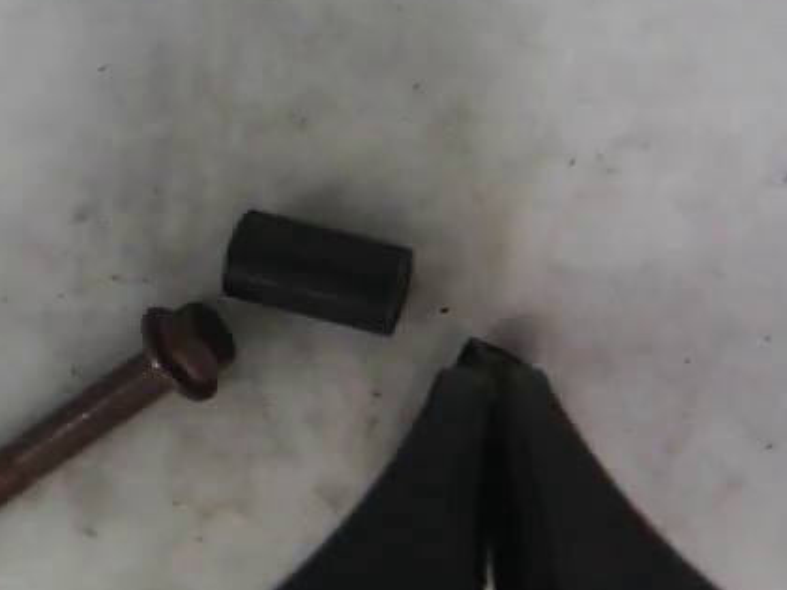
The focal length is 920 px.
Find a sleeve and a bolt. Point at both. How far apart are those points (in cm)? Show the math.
Sleeve: pixel (319, 272), depth ~ 17.8 cm
Bolt: pixel (62, 444), depth ~ 18.0 cm
Gap in the image plane ~ 6.0 cm
Depth gap = 18.0 - 17.8 = 0.2 cm
Total distance = sqrt(gap in the image plane**2 + depth gap**2) = sqrt(6.0**2 + 0.2**2) = 6.0 cm
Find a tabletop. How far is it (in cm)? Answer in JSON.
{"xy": [716, 45], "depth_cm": 19.6}
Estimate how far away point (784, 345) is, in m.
0.19
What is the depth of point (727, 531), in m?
0.19
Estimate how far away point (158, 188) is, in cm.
19.2
